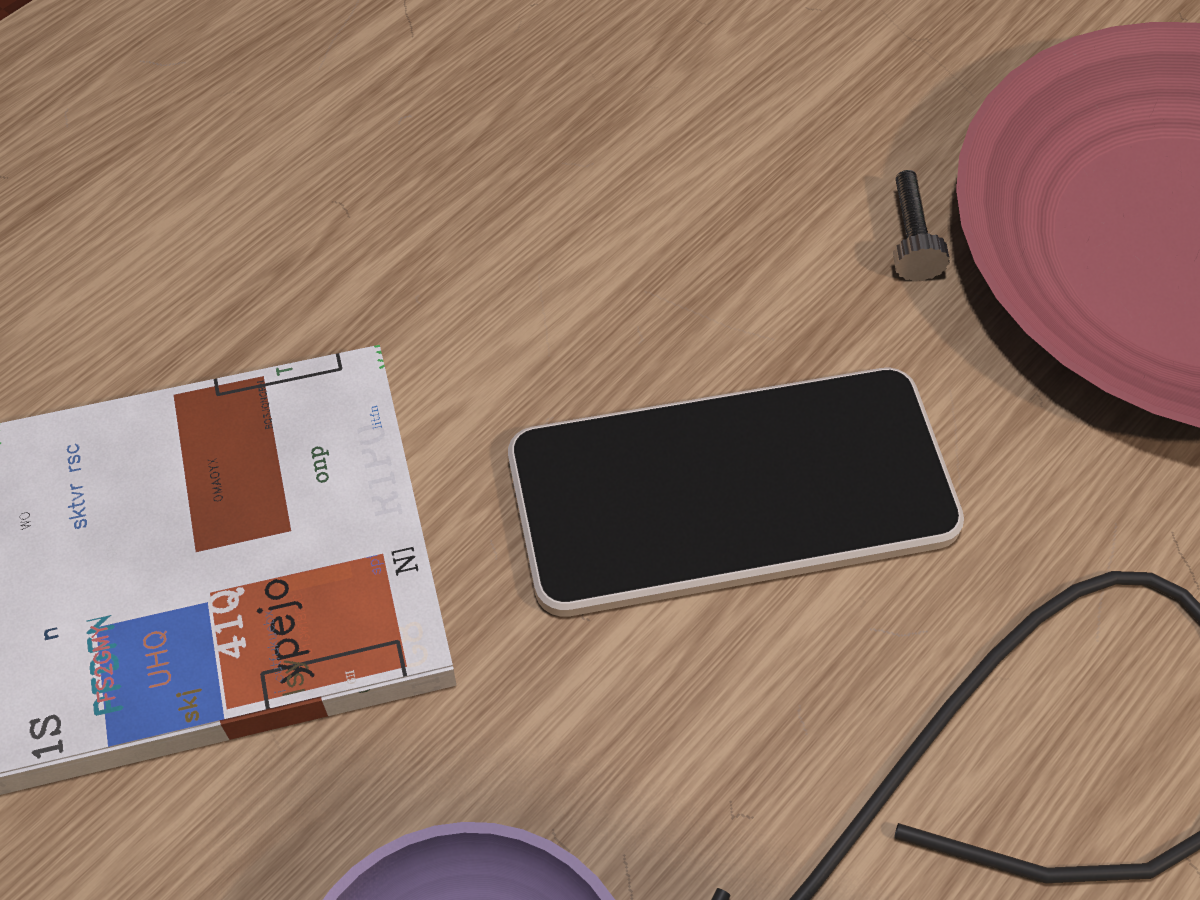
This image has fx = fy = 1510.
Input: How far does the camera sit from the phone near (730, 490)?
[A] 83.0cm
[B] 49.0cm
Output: B
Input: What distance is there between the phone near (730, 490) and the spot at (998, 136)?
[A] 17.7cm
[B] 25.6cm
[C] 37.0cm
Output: A
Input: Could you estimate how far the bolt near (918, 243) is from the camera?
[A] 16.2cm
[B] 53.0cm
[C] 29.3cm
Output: B
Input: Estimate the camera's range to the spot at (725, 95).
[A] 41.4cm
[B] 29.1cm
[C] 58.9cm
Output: C
